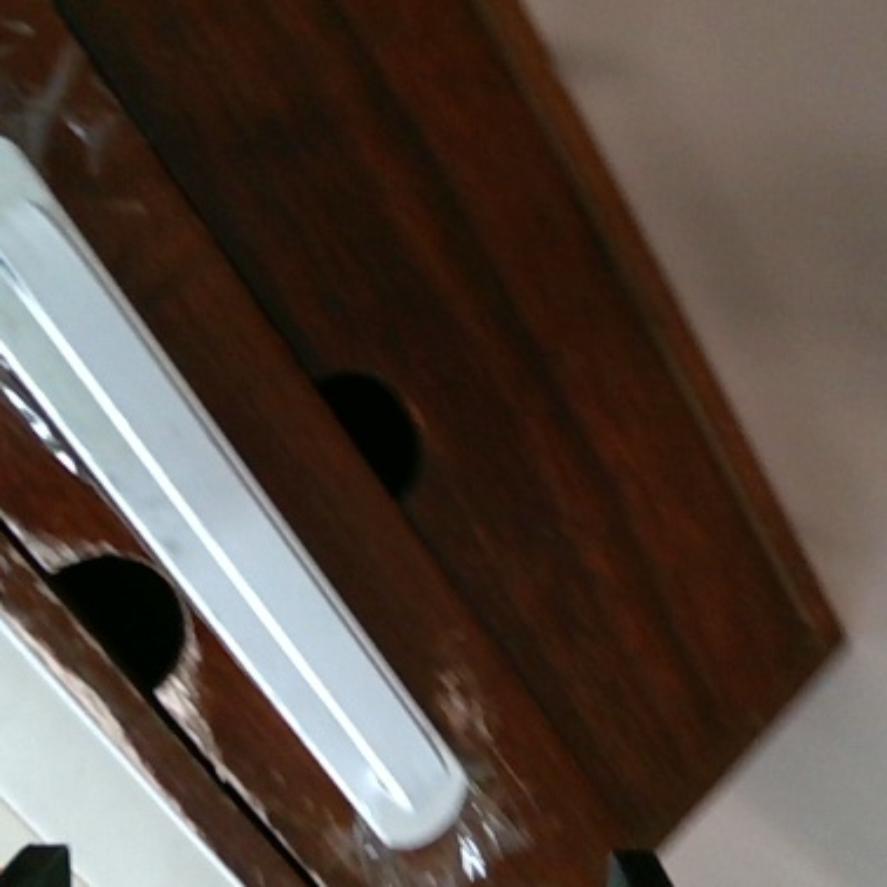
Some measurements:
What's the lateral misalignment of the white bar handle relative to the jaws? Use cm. Left 4.2 centimeters.
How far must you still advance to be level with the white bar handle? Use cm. 6.6 centimeters.
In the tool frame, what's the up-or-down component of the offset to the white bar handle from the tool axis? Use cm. Up 5.1 centimeters.
